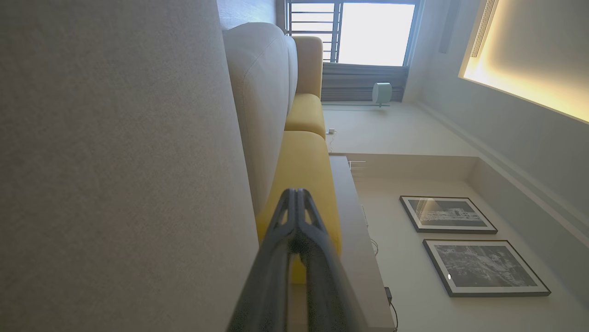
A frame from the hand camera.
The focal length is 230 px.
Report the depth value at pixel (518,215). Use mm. I'd estimate 1627 mm.
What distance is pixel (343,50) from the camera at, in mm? Around 3569 mm.
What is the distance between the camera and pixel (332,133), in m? Approximately 2.572 m.
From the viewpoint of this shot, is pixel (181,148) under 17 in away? yes
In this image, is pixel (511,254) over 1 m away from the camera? yes
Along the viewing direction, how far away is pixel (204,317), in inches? Somewhere near 10.9 in.
